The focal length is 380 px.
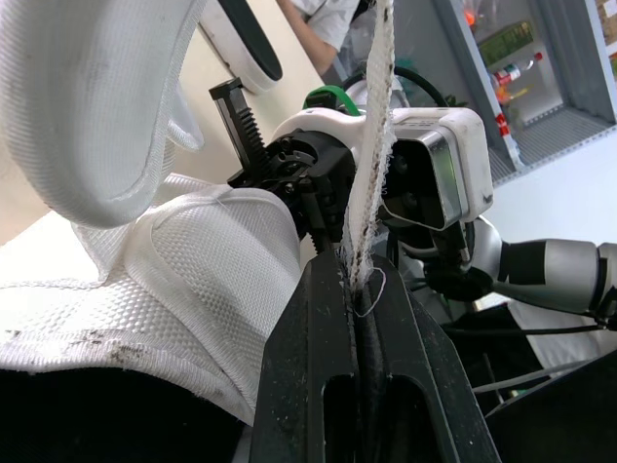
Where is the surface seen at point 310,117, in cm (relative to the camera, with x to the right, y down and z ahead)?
(0.1, -5.8, 19.5)

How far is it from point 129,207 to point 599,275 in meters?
0.36

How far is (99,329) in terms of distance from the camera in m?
0.07

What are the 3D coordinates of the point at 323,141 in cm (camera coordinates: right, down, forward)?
(0.7, -4.3, 18.4)

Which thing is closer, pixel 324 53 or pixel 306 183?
pixel 306 183

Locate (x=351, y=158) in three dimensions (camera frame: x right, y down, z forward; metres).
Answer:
(0.020, -0.034, 0.178)

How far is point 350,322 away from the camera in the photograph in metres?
0.07

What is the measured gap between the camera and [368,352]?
0.211 feet

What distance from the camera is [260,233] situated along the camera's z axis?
13.9cm

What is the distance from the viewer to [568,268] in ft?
1.05

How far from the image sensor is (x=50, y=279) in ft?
0.28

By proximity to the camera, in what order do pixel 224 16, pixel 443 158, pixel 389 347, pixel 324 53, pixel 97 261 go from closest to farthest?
1. pixel 389 347
2. pixel 97 261
3. pixel 443 158
4. pixel 224 16
5. pixel 324 53

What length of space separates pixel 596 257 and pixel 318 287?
341mm

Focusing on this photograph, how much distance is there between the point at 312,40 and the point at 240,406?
1.07 metres

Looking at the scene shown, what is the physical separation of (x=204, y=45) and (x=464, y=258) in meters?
0.27

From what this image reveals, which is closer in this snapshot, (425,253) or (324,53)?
(425,253)

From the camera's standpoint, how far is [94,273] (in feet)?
0.28

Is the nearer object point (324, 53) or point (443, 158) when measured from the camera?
point (443, 158)

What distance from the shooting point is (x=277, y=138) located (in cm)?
19.4

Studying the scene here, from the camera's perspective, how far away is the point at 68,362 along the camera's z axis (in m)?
0.07

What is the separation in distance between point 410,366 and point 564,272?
33.2cm

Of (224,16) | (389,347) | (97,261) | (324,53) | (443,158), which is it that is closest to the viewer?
(389,347)

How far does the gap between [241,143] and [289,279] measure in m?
0.07
